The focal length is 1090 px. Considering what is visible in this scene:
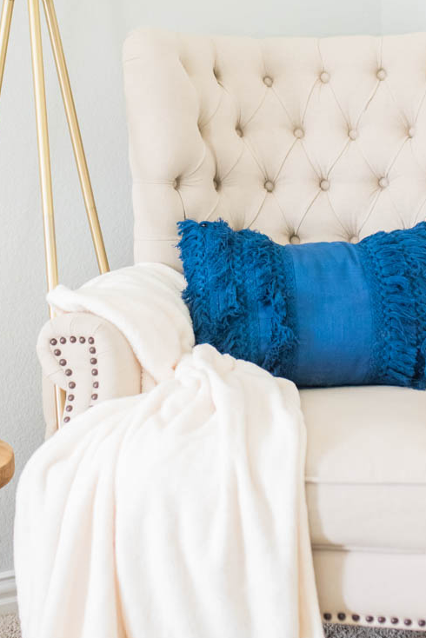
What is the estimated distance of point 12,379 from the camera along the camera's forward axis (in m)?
2.26

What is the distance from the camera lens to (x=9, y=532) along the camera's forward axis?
2297 millimetres

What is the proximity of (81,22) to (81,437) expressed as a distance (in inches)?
41.5

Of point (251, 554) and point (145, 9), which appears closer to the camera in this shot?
point (251, 554)

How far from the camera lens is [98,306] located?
1.64m

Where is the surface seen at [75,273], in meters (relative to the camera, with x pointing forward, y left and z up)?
(2.32, 0.29, 0.10)

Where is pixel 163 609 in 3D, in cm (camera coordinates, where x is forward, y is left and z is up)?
(150, 7, -39)

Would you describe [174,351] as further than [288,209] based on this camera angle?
No

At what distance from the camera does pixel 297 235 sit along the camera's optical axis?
2189 millimetres

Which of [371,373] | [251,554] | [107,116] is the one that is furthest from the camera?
[107,116]

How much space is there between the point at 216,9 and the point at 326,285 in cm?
83

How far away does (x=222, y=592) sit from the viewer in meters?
1.48

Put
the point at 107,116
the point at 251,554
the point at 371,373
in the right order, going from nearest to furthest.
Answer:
1. the point at 251,554
2. the point at 371,373
3. the point at 107,116

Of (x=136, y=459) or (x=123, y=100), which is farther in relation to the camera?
(x=123, y=100)

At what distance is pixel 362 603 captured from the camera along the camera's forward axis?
1.55 metres

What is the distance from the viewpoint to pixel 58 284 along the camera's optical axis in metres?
1.97

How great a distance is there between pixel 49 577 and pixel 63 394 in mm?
273

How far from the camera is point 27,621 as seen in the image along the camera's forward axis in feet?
5.11

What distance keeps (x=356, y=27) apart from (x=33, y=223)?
95 centimetres

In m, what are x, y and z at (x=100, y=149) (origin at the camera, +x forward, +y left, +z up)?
(2.32, 0.24, 0.36)

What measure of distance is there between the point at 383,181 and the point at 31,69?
0.75 meters

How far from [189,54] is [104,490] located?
3.22ft

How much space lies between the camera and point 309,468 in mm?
1533
